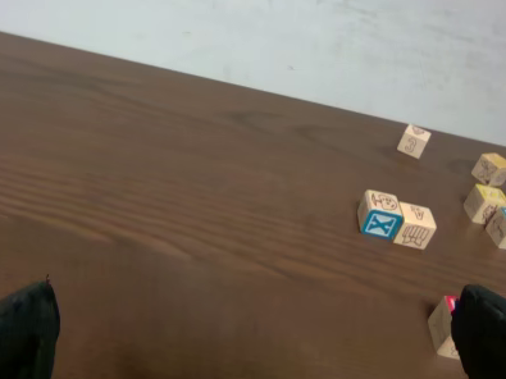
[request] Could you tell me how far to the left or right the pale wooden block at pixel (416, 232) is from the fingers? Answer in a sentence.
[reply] For the fingers to line up with the pale wooden block at pixel (416, 232), the hand should shift 14.4 centimetres right.
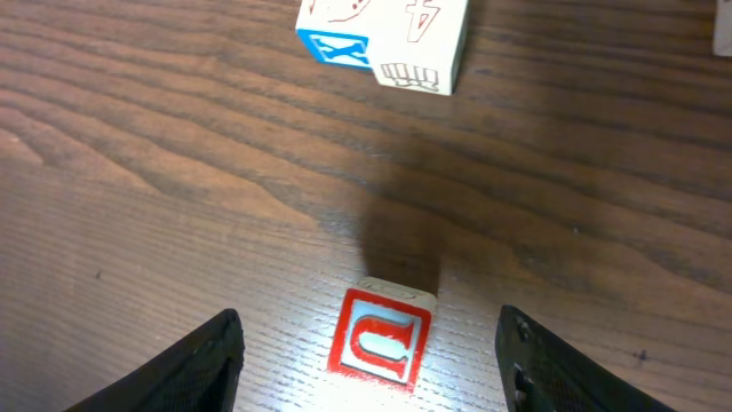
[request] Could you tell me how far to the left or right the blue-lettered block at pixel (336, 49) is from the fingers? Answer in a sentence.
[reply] For the fingers to line up with the blue-lettered block at pixel (336, 49), the hand should shift 1.1 centimetres left.
